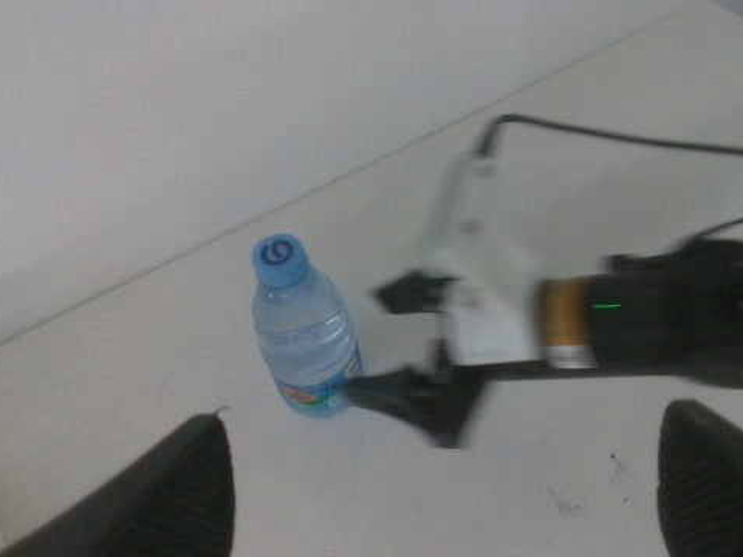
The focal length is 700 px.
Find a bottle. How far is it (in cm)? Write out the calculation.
Pixel: (304, 334)
Edges: (258, 340), (347, 311)
Span in pixels = sqrt((347 - 258)^2 + (340 - 311)^2) = 94 px
Actual span ≈ 6.0 cm
Distance = focal length * actual span / span in pixels = 700 * 6.0 / 94 = 44.7 cm
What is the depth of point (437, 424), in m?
0.387
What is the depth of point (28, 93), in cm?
48.0
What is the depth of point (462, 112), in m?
0.724
